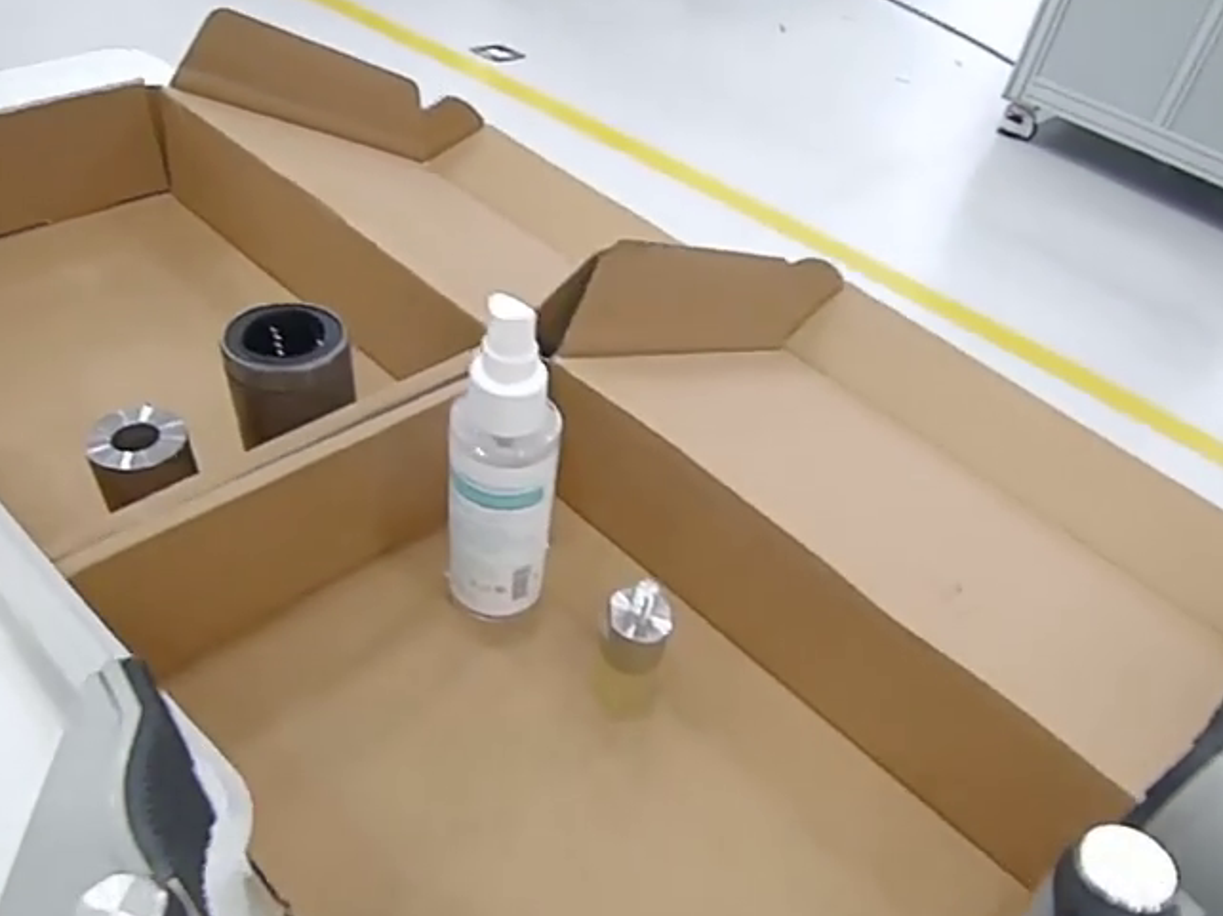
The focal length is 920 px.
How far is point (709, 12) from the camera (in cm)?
290.3
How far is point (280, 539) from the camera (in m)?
0.35
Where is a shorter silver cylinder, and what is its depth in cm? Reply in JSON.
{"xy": [138, 452], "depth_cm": 36.7}
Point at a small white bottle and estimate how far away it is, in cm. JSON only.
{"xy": [503, 431], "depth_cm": 31.1}
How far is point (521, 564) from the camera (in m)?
0.36
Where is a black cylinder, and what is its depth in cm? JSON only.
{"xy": [290, 362], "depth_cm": 36.3}
